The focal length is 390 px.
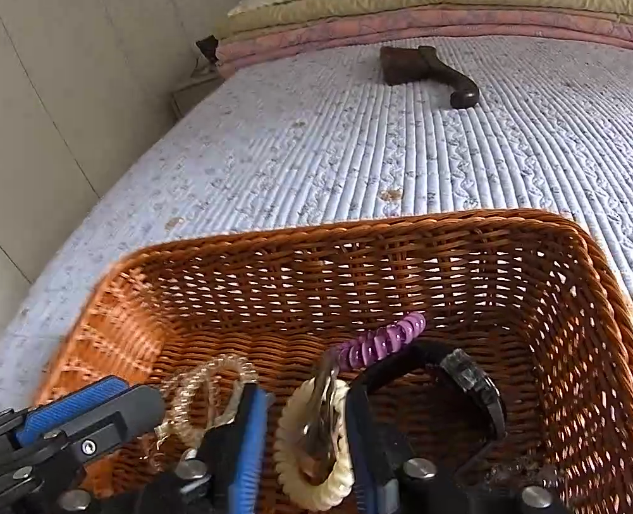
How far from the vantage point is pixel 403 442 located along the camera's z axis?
3.39 inches

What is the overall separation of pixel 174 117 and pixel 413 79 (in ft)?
4.433

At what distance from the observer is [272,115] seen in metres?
0.557

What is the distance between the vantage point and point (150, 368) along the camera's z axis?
230 millimetres

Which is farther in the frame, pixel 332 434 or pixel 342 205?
pixel 342 205

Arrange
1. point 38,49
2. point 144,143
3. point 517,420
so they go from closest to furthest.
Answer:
point 517,420, point 38,49, point 144,143

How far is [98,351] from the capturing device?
0.204 meters

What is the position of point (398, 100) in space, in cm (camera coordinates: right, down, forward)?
(11.1, -21.3, 49.1)

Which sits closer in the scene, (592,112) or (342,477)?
(342,477)

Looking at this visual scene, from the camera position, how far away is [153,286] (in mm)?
242

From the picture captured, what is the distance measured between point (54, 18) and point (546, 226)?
1.516 meters

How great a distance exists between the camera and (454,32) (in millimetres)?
753

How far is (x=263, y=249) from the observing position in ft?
0.695

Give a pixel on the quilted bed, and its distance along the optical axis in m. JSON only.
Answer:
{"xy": [496, 160], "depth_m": 0.328}

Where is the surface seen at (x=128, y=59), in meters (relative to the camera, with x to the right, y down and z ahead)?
(-0.745, -0.819, 1.300)

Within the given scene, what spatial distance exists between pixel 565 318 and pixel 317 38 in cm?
90.2

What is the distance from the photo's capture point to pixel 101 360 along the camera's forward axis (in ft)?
0.670

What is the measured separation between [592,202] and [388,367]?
9.56 inches
